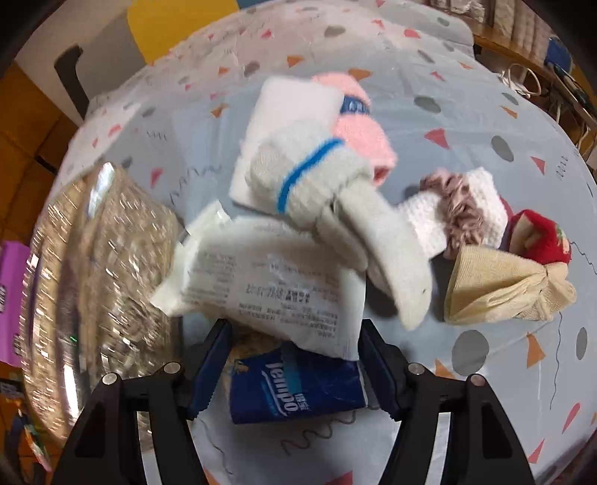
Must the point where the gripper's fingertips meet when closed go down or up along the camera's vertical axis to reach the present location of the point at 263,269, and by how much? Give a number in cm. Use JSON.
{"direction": "up", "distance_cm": 3.2}

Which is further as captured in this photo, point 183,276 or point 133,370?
point 183,276

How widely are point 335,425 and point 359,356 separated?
5.6 cm

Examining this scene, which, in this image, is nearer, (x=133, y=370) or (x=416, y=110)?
(x=133, y=370)

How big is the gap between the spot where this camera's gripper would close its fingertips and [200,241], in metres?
0.08

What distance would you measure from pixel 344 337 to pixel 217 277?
72 mm

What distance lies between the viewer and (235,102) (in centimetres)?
22.2

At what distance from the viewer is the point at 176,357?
5.09 inches

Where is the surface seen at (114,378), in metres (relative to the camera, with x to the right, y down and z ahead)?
(-0.071, 0.047, 0.061)

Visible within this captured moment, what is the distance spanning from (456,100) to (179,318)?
1.161 ft

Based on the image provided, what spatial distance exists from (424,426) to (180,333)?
0.507 ft

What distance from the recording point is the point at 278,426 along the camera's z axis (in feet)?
0.39

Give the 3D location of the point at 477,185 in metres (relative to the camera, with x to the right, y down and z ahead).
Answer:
(0.115, -0.047, 0.103)

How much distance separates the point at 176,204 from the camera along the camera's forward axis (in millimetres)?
188

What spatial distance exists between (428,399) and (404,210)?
0.10 meters

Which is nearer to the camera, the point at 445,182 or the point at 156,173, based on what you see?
the point at 445,182

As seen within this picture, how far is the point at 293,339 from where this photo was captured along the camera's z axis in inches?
4.04

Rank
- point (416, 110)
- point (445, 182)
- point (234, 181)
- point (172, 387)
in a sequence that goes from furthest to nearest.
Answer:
point (416, 110), point (234, 181), point (445, 182), point (172, 387)

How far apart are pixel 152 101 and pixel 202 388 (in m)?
0.53

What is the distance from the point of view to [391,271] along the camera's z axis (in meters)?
0.09

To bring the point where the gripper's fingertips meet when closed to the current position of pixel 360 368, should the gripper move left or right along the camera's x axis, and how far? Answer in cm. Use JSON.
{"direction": "right", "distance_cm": 3.3}

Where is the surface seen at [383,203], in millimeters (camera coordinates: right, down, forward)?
(43, -27, 100)

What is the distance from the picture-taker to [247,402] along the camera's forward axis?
105mm

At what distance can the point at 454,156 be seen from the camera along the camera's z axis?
0.15 meters

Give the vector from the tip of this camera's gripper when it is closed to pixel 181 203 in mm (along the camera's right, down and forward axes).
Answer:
(-102, -88, 56)

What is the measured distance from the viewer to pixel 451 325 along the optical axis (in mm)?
116

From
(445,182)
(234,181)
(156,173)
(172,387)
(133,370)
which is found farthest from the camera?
(156,173)
